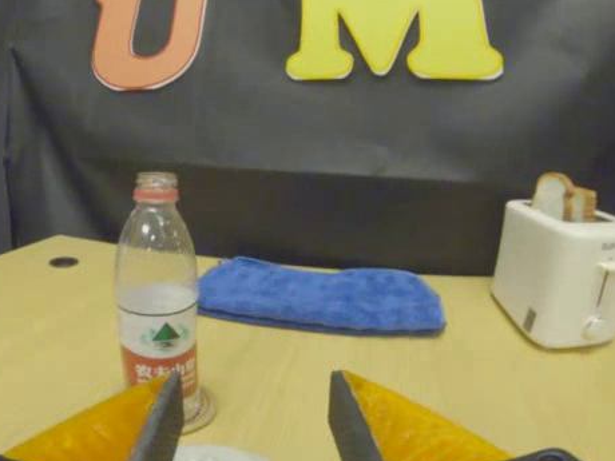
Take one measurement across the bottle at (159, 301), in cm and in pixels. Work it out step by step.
Physical span: about 5.8 cm
Opposite edges: (118, 306), (197, 298)
Span in pixels = sqrt((197 - 118)^2 + (306 - 298)^2) = 79 px
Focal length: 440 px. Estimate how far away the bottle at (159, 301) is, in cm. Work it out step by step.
Depth = focal length * physical span / span in pixels = 440 * 5.8 / 79 = 32.3 cm
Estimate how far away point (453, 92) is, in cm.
64.0
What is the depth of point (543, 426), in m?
0.283
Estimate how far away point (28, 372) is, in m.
0.399
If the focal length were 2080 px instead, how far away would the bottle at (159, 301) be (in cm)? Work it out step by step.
Depth = focal length * physical span / span in pixels = 2080 * 5.8 / 79 = 152.7 cm
